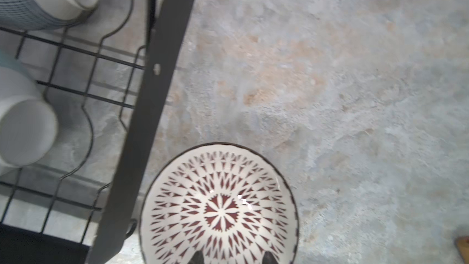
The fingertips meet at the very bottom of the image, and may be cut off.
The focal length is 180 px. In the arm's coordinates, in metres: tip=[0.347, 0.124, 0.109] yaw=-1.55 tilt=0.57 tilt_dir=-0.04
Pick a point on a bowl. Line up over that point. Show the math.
Bowl: pixel (219, 220)
Where the gripper would land: (233, 222)
Gap right in the image ≈ -0.013 m
Gap up in the image ≈ 0.002 m
Image right, in the arm's axes = (cos(yaw), sin(yaw)) = (cos(-1.55), sin(-1.55)) = (0.021, -1.000)
Image up, in the arm's axes = (-sin(yaw), cos(yaw)) = (1.000, 0.021)
Move = gap right · image right + gap up · image up = -0.013 · (0.021, -1.000) + 0.002 · (1.000, 0.021) = (0.002, 0.013) m
Target = tip + move = (0.347, 0.124) + (0.002, 0.013) = (0.349, 0.137) m
Distance to move = √(0.002² + 0.013²) = 0.013 m
Lined up to begin with (within 0.02 m)? 0.013 < 0.02, so yes
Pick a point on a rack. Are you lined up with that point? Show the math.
Rack: pixel (142, 134)
Where the gripper would land: (233, 222)
Gap right in the image ≈ -0.076 m
Gap up in the image ≈ 0.074 m
Image right, in the arm's axes = (cos(yaw), sin(yaw)) = (cos(-1.55), sin(-1.55)) = (0.021, -1.000)
Image up, in the arm's axes = (-sin(yaw), cos(yaw)) = (1.000, 0.021)
Move = gap right · image right + gap up · image up = -0.076 · (0.021, -1.000) + 0.074 · (1.000, 0.021) = (0.072, 0.078) m
Target = tip + move = (0.347, 0.124) + (0.072, 0.078) = (0.419, 0.202) m
Distance to move = √(0.072² + 0.078²) = 0.106 m
Lined up (within 0.02 m)? 0.106 ≥ 0.02, so no
